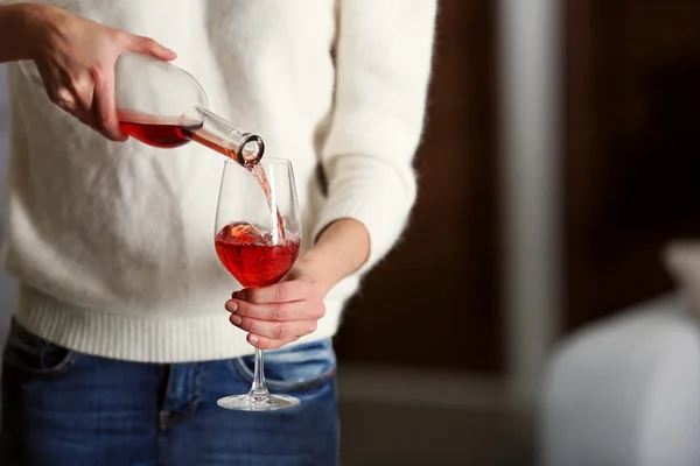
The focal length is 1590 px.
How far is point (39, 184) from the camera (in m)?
1.654
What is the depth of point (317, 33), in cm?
164.5
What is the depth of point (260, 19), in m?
1.605
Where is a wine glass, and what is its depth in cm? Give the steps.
Position in the image: (257, 246)
Edge pixels: (257, 409), (261, 160)
Size in pixels = √((261 − 257)² + (409 − 160)²) = 249 px
Real size ≈ 22.7 cm
Depth = focal length × real size / size in pixels = 1590 × 22.7 / 249 = 145.0 cm
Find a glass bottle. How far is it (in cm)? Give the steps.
Position in the image: (174, 110)
Edge pixels: (114, 73), (259, 159)
Size in pixels = √((259 − 114)² + (159 − 73)²) = 169 px
Real size ≈ 15.1 cm
Depth = focal length × real size / size in pixels = 1590 × 15.1 / 169 = 142.1 cm
